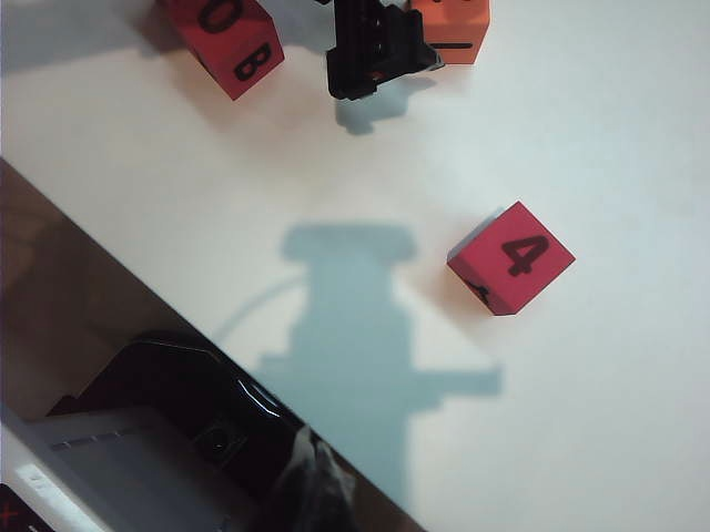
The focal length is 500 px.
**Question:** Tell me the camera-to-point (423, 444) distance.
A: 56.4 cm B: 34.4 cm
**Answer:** B: 34.4 cm

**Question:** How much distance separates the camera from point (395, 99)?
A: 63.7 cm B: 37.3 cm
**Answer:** B: 37.3 cm

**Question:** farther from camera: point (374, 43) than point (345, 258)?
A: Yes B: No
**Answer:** B: No

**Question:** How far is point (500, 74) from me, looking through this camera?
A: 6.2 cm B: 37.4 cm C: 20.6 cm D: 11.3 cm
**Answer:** B: 37.4 cm

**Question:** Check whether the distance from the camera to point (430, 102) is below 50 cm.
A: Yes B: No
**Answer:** A: Yes

